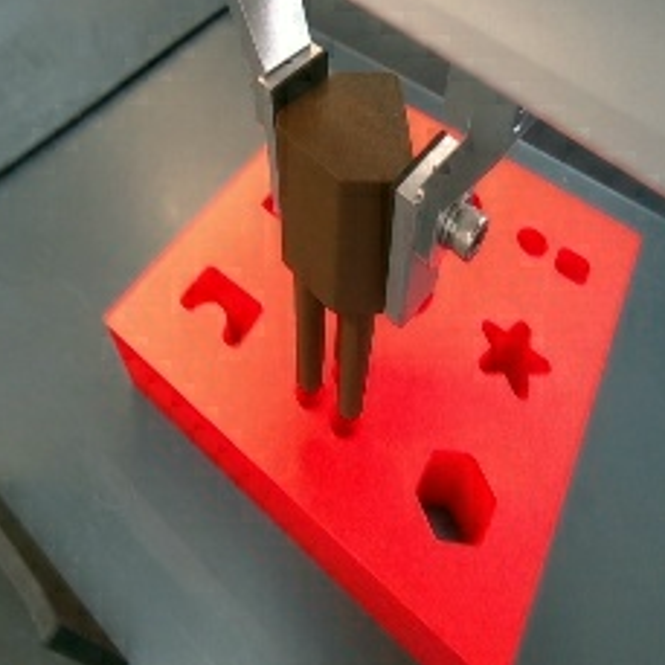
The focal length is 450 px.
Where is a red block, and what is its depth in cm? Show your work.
Location: (439, 509)
Edge pixels: (279, 525), (589, 206)
Apparent span = sqrt((589 - 279)**2 + (525 - 206)**2) = 445 px
Real span ~ 24.0 cm
Depth = focal length * real span / apparent span = 450 * 24.0 / 445 = 24.3 cm
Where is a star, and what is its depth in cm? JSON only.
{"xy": [509, 352], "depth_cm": 25.1}
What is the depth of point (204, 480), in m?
0.253
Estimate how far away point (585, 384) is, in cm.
22.9
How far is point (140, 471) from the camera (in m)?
0.254
